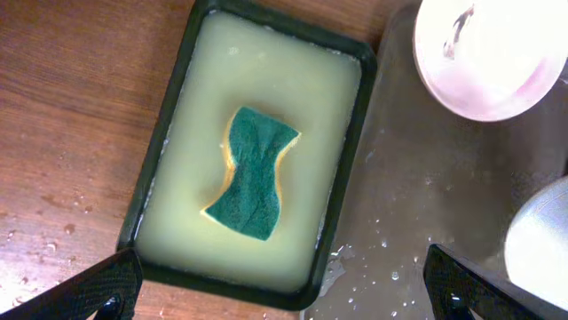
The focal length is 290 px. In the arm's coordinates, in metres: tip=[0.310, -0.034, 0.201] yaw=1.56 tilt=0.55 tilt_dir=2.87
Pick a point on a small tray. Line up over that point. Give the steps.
Small tray: pixel (342, 188)
Where the gripper would land: (252, 206)
Offset right in the picture ≈ 0.101 m
Offset up in the picture ≈ 0.020 m
Picture right, in the arm's axes = (cos(yaw), sin(yaw)) = (cos(1.56), sin(1.56)) = (0.011, 1.000)
Picture up, in the arm's axes = (-sin(yaw), cos(yaw)) = (-1.000, 0.011)
Move = offset right × picture right + offset up × picture up = 0.101 × (0.011, 1.000) + 0.020 × (-1.000, 0.011) = (-0.019, 0.101) m
Goal = tip + move = (0.310, -0.034) + (-0.019, 0.101) = (0.291, 0.067) m
Length of the move = √((-0.019)² + 0.101²) = 0.103 m
Lined up before the move (within 0.02 m)? 0.103 ≥ 0.02, so no
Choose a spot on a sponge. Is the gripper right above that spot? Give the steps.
Sponge: pixel (253, 173)
Where the gripper would land: (252, 206)
Offset right in the picture ≈ 0.001 m
Offset up in the picture ≈ 0.034 m
Picture right, in the arm's axes = (cos(yaw), sin(yaw)) = (cos(1.56), sin(1.56)) = (0.011, 1.000)
Picture up, in the arm's axes = (-sin(yaw), cos(yaw)) = (-1.000, 0.011)
Move = offset right × picture right + offset up × picture up = 0.001 × (0.011, 1.000) + 0.034 × (-1.000, 0.011) = (-0.034, 0.001) m
Goal = tip + move = (0.310, -0.034) + (-0.034, 0.001) = (0.276, -0.033) m
Length of the move = √((-0.034)² + 0.001²) = 0.034 m
Lined up (within 0.02 m)? 0.034 ≥ 0.02, so no
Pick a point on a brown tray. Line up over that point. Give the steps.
Brown tray: pixel (408, 240)
Where the gripper would land: (252, 206)
Offset right in the picture ≈ 0.182 m
Offset up in the picture ≈ -0.041 m
Picture right, in the arm's axes = (cos(yaw), sin(yaw)) = (cos(1.56), sin(1.56)) = (0.011, 1.000)
Picture up, in the arm's axes = (-sin(yaw), cos(yaw)) = (-1.000, 0.011)
Move = offset right × picture right + offset up × picture up = 0.182 × (0.011, 1.000) + (-0.041) × (-1.000, 0.011) = (0.043, 0.182) m
Goal = tip + move = (0.310, -0.034) + (0.043, 0.182) = (0.353, 0.148) m
Length of the move = √(0.043² + 0.182²) = 0.187 m
Lined up before the move (within 0.02 m)? 0.187 ≥ 0.02, so no
